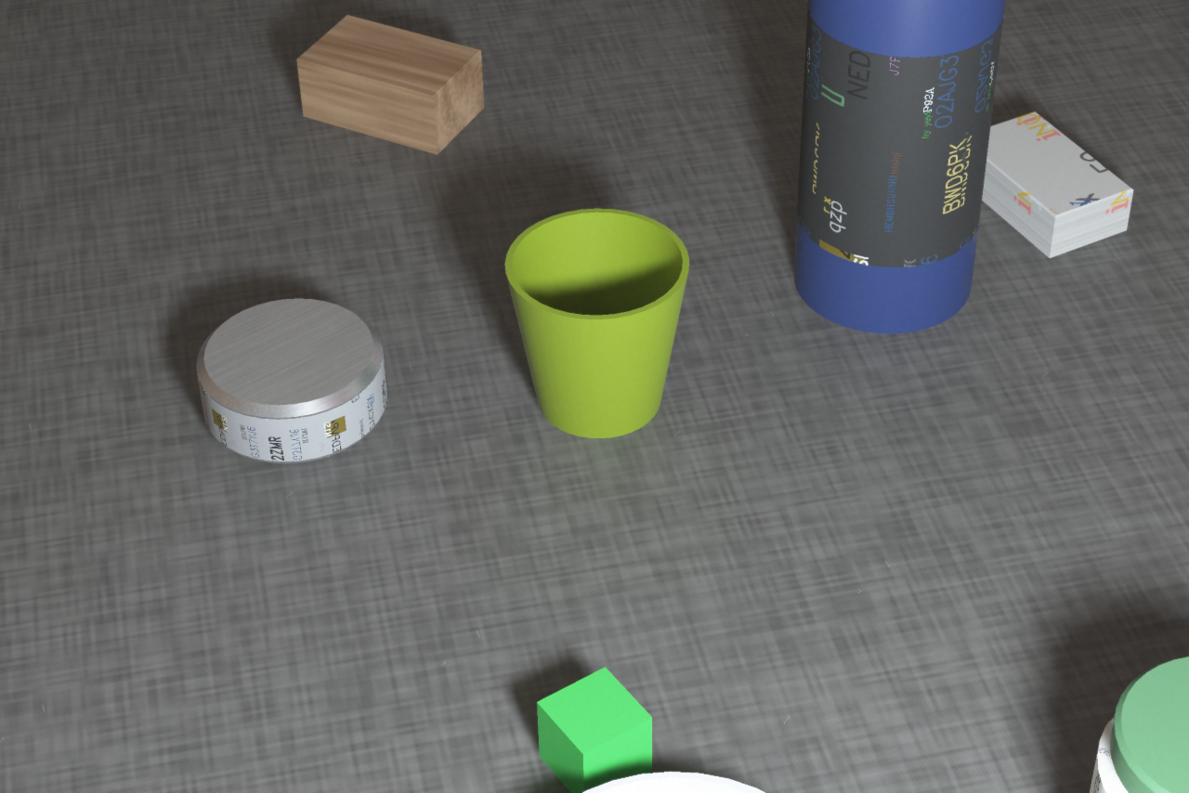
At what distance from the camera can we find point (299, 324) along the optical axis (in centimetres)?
104.1

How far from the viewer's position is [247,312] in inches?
41.27

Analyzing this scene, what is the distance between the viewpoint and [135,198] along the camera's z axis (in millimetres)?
1181

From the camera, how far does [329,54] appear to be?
121.6 cm

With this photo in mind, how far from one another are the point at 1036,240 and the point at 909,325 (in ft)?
0.32

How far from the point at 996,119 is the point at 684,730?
0.47 meters

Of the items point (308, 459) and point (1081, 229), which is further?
point (1081, 229)

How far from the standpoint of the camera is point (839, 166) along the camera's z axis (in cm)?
103.5

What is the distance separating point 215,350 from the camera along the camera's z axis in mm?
1027

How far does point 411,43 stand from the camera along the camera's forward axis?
4.015 ft

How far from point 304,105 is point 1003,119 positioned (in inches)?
15.04

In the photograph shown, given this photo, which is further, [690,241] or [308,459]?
[690,241]

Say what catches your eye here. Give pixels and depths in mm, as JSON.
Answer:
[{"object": "box", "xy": [1051, 187], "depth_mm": 1130}, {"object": "block", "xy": [391, 84], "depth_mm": 1193}]

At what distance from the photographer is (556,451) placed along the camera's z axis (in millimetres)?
1023

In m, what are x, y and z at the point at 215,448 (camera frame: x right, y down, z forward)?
(-0.173, 0.024, 1.028)

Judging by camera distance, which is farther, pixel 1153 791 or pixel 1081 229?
pixel 1081 229

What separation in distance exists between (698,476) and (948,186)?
17.9 centimetres

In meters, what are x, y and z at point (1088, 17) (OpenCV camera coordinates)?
(0.286, -0.220, 1.305)
